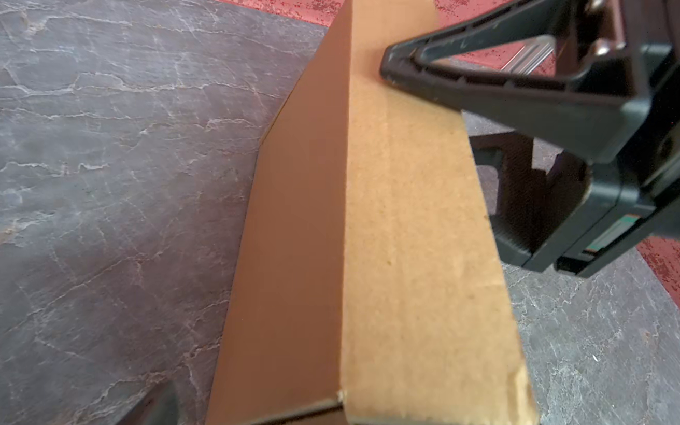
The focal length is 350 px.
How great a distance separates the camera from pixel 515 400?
7.8 cm

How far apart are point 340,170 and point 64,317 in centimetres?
16.4

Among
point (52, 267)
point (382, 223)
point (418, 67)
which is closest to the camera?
point (382, 223)

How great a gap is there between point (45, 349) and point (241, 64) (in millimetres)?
262

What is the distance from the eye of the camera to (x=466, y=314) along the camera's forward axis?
88 mm

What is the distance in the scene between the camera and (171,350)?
191mm

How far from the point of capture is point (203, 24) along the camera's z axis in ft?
1.090

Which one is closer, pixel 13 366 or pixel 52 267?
pixel 13 366

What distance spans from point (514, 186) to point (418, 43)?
84 mm

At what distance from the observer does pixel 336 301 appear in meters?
0.094

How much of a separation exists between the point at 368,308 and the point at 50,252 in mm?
190

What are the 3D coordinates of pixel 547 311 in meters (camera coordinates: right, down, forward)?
(0.212, 0.095, 0.376)

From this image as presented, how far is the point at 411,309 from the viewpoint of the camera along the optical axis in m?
0.089

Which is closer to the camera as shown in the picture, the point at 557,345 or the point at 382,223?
the point at 382,223

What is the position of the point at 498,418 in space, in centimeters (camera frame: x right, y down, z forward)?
(3.3, 4.0, 7.7)

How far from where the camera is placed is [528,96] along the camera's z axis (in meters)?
0.107

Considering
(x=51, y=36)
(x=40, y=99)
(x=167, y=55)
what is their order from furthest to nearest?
1. (x=167, y=55)
2. (x=51, y=36)
3. (x=40, y=99)

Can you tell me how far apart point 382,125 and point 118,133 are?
0.668 feet

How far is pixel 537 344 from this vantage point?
343mm

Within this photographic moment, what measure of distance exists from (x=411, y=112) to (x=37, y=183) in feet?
0.707

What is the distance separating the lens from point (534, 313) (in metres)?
0.364

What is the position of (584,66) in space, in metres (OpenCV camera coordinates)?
(0.071, -0.040, 0.105)

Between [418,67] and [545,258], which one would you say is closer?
[418,67]
